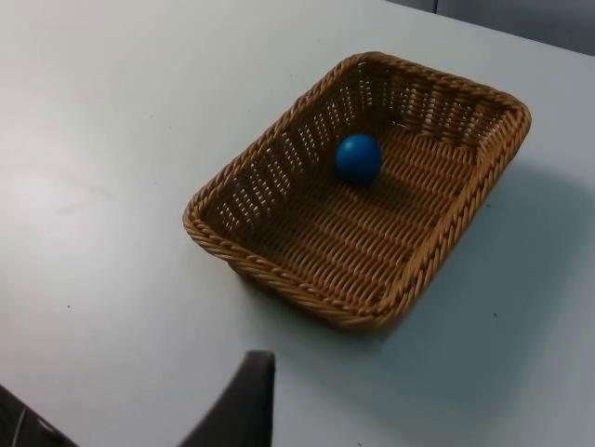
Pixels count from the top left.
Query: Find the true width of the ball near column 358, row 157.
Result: 4.2 cm
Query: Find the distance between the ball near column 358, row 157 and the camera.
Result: 50.6 cm
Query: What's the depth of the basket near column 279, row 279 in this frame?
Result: 41.2 cm
